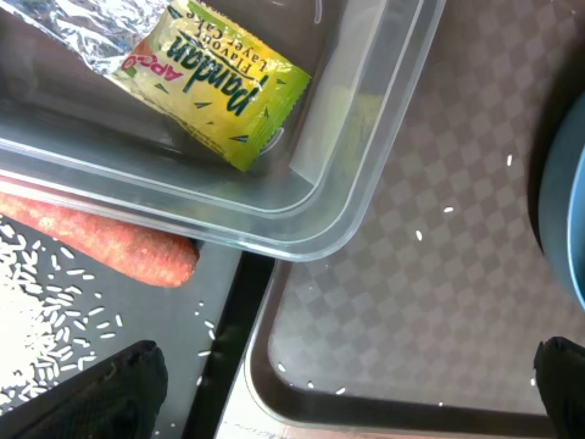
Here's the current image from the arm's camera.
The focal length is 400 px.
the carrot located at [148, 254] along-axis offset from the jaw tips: 3.1 inches.
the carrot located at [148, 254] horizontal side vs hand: Left.
